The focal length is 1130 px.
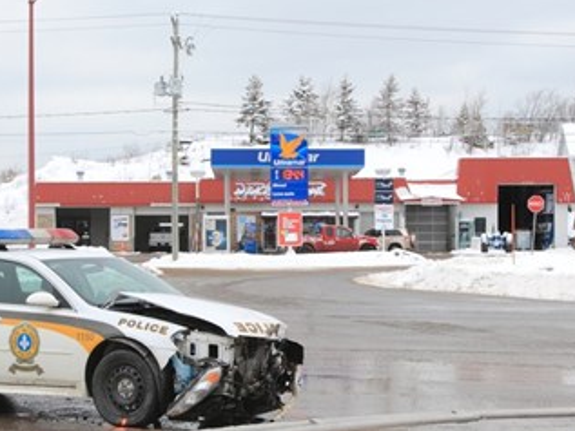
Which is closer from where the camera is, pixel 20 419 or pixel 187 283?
pixel 20 419

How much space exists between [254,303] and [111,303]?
16265 millimetres

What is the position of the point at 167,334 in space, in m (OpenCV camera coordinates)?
(-0.96, 0.95, 9.03)

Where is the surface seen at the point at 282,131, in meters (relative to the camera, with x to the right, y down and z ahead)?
(-0.30, -4.63, 62.26)

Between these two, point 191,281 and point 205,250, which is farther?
point 205,250

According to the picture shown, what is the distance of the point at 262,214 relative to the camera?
68010 millimetres

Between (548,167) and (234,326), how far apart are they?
64139 millimetres

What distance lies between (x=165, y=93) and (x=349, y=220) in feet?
65.5

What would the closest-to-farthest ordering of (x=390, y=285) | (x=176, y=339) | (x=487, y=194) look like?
(x=176, y=339), (x=390, y=285), (x=487, y=194)

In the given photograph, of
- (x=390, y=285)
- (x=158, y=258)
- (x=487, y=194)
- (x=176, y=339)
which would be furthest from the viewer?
(x=487, y=194)

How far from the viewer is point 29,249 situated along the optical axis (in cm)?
1056

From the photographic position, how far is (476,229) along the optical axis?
7251 centimetres

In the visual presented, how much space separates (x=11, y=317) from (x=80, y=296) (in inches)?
25.5

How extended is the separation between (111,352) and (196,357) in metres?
0.79

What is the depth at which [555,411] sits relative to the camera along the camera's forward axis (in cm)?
931

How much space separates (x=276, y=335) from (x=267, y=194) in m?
58.4

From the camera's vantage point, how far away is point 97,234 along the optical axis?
7283 centimetres

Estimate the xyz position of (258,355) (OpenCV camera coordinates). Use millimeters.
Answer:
(-239, 1157, 9273)

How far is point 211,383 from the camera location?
8799 mm

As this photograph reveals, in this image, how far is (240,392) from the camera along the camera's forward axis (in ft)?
29.7

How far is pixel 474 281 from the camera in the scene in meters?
32.7

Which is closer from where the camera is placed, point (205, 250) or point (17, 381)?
point (17, 381)

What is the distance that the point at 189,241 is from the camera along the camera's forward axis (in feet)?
234
